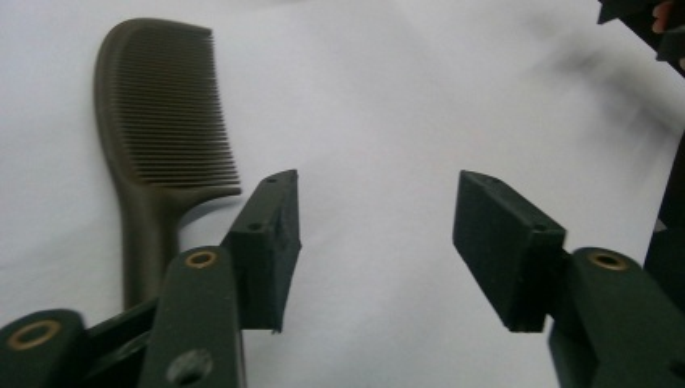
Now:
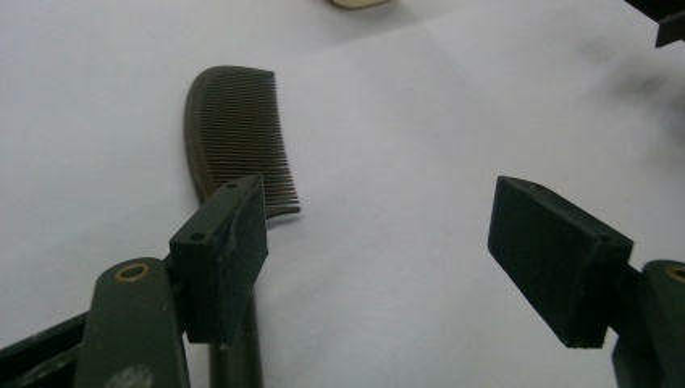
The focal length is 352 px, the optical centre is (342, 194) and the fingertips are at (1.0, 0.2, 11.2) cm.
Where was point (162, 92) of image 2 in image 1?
[65, 47]
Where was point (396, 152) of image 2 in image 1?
[351, 126]
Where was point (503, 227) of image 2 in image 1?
[463, 219]
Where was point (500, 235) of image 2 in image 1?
[461, 227]
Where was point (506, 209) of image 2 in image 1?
[466, 202]
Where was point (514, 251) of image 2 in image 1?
[471, 242]
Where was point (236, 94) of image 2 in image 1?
[164, 53]
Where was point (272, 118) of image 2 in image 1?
[208, 84]
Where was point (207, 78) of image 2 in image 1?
[126, 32]
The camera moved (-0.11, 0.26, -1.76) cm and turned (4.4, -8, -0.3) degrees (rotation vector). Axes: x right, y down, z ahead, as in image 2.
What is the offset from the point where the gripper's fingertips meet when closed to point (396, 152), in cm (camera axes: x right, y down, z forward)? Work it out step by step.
In image 1: (351, 126)
Lens distortion: small
Without the rotation = (351, 126) rotated by (-4.4, 8, 0.3) degrees = (401, 153)
Disparity in x = 401 - 396 = 5 px, too small to triangulate
Depth ~ 22.3 cm
Right of the camera = (x - centre x) * depth / focal length = (396 - 342) * 22.3 / 352 = 3.4 cm
Down from the camera = (y - centre y) * depth / focal length = (152 - 194) * 22.3 / 352 = -2.7 cm
Offset = (right, down, depth) - fingertips = (3.4, -2.7, 22.3) - (1.0, 0.2, 11.2) = (2.4, -2.9, 11.1) cm
Between the fingers? no
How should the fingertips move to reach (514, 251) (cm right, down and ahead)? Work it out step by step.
In image 1: (471, 242)
Lens distortion: small
Without the rotation = (471, 242) rotated by (-4.4, 8, 0.3) degrees = (532, 275)
Disparity in y = 275 - 251 = 24 px
Pixels from centre = 275 - 194 = 81 px
Depth = (focal length * move down - pixels from centre * move ahead) / disparity = (352 * 0.26 - 81 * (-1.76)) / 24 = (91.52 - (-142.56)) / 24 = 234.08 / 24 = 9.8 cm
Right of the camera = (x - centre x) * depth / focal length = (514 - 342) * 9.8 / 352 = 4.8 cm
Down from the camera = (y - centre y) * depth / focal length = (251 - 194) * 9.8 / 352 = 1.6 cm
Offset = (right, down, depth) - fingertips = (4.8, 1.6, 9.8) - (1.0, 0.2, 11.2) = (3.8, 1.4, -1.4) cm
Between the fingers? maybe
